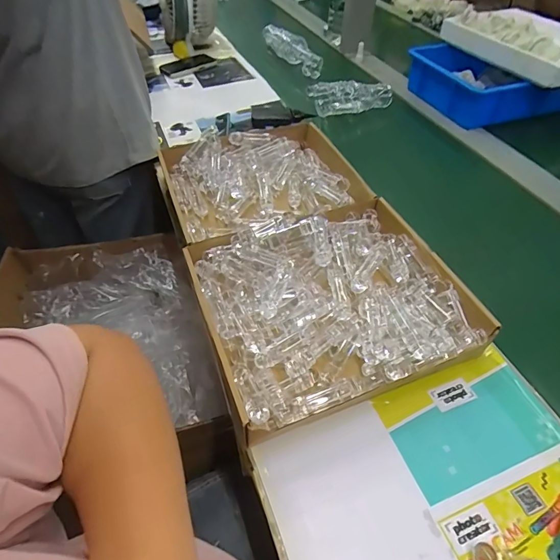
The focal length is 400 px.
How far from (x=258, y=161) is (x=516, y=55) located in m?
0.635

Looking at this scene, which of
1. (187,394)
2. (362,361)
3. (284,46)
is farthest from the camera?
(284,46)

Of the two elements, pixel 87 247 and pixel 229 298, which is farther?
pixel 87 247

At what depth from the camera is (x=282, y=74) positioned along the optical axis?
131.8cm

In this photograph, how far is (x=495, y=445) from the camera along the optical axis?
425 millimetres

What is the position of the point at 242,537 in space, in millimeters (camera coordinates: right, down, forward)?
(-44, 306, 473)

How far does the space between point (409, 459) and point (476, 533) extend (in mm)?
83

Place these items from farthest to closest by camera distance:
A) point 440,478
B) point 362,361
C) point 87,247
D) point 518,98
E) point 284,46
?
point 284,46
point 518,98
point 87,247
point 362,361
point 440,478

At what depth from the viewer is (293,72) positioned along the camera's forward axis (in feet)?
4.195

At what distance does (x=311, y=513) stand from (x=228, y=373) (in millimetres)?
168

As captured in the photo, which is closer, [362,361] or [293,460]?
[293,460]

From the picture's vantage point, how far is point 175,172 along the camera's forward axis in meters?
0.732

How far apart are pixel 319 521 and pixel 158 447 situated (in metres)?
0.203

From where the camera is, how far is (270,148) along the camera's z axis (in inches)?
29.21

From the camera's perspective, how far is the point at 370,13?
1181 mm

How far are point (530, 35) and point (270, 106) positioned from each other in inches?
24.12

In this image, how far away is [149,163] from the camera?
0.769 metres

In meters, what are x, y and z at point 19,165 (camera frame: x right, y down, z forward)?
(-0.518, -0.228, 0.789)

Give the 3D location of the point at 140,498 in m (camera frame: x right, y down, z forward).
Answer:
(-0.090, 0.141, 0.257)

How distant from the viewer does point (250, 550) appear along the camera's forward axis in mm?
471

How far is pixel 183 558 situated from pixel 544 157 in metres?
1.237

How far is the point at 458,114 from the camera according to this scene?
93.2 centimetres

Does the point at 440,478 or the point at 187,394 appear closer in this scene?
the point at 440,478
